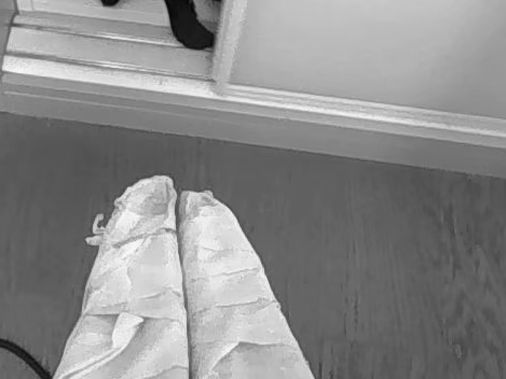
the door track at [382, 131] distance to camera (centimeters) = 84.5
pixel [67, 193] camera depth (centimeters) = 79.3
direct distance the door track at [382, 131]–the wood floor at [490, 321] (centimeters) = 23.7
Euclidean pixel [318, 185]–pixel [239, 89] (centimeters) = 15.0
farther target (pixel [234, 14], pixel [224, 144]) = pixel [224, 144]
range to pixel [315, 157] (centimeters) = 87.4
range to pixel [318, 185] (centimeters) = 85.7
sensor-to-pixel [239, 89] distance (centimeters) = 81.6
